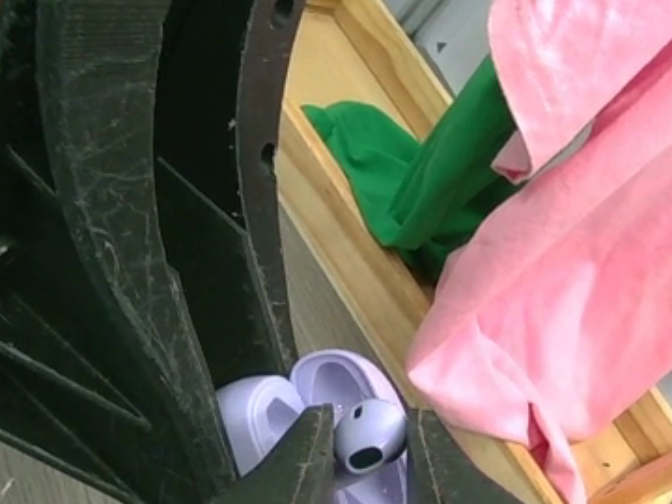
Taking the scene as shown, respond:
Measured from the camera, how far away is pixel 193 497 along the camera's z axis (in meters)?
0.150

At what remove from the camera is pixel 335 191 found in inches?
20.22

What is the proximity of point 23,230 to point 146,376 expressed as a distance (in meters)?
0.036

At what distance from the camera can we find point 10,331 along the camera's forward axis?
0.489 feet

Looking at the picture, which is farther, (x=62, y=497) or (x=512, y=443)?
(x=512, y=443)

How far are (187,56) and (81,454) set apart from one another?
0.087 metres

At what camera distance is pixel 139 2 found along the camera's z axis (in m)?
0.118

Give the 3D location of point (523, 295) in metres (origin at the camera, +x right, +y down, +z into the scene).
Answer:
(0.131, 0.031, 0.507)

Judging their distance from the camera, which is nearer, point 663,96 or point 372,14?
point 663,96

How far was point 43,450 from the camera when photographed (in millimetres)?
157

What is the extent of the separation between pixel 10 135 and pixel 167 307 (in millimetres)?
39

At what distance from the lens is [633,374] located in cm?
53.4

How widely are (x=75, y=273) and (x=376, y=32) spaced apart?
2.157ft

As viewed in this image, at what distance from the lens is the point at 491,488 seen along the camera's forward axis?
9.5 cm

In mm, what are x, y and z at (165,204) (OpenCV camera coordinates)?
(-38, -10, 168)

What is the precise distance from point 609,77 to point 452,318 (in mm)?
150

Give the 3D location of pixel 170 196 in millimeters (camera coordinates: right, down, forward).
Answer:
(-36, -12, 167)

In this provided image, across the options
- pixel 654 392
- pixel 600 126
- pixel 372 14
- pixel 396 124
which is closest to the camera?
pixel 600 126

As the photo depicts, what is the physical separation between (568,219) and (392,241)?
0.147 m

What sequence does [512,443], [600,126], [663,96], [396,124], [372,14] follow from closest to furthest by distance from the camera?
[663,96] → [600,126] → [512,443] → [396,124] → [372,14]

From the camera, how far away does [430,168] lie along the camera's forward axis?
451 mm

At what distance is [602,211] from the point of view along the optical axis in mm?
463

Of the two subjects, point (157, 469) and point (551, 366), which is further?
point (551, 366)
